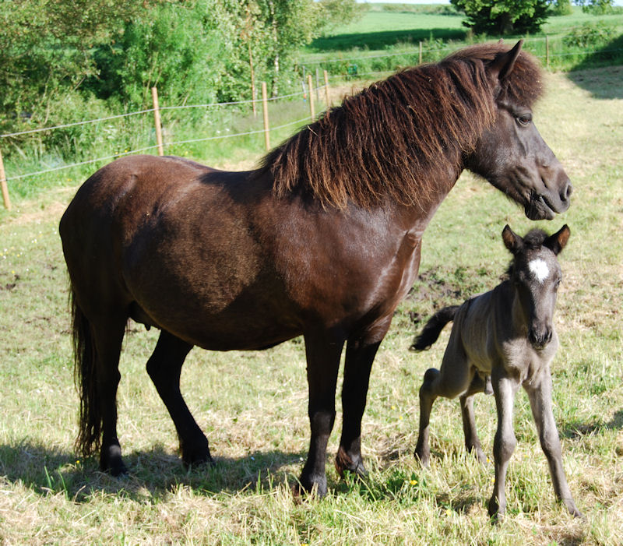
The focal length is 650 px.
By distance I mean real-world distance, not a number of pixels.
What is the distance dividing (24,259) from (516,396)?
7220 millimetres

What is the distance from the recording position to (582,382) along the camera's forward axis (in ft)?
15.2

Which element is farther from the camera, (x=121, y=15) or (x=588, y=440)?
(x=121, y=15)

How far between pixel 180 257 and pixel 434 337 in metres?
1.68

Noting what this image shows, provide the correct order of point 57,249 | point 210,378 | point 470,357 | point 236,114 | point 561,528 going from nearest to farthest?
point 561,528, point 470,357, point 210,378, point 57,249, point 236,114

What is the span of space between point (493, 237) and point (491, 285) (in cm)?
182

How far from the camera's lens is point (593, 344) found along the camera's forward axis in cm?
549

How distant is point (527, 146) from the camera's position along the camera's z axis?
322cm

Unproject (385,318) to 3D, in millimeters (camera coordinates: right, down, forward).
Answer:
(393, 239, 3438)

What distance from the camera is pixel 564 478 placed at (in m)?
3.15

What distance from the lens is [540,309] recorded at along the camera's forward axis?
115 inches

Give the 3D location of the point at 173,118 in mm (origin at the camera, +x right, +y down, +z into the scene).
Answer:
(-3373, -3781, 15875)

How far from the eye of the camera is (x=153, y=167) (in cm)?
404

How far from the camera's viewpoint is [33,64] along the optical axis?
1444 cm

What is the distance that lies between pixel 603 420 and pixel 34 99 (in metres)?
14.0

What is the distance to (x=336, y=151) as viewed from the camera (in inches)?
129

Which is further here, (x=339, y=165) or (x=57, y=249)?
(x=57, y=249)

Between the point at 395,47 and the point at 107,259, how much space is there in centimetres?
3513

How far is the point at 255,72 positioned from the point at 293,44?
3.66 metres

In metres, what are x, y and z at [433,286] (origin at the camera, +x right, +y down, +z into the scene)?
(1.40, 0.15, 7.46)

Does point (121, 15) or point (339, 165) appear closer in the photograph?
point (339, 165)

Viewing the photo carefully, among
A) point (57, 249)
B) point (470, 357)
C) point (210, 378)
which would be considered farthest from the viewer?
point (57, 249)

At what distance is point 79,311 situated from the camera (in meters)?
4.30
